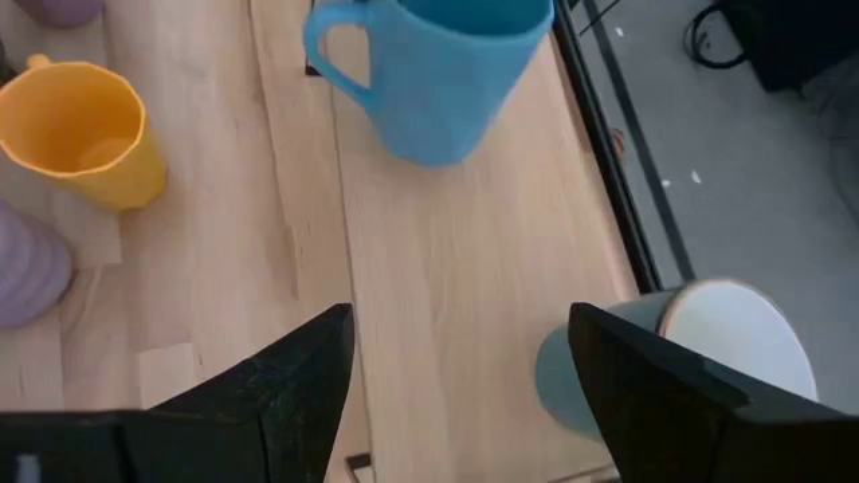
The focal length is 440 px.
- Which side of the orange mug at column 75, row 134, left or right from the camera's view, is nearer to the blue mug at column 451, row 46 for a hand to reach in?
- Right
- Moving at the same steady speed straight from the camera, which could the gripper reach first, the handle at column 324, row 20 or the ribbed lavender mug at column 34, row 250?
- The handle
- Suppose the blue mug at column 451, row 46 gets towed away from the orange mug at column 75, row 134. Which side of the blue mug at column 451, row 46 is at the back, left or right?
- Left
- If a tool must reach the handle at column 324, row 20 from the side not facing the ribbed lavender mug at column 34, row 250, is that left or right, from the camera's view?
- Right
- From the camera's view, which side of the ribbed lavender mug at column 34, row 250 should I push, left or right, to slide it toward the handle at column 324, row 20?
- Left
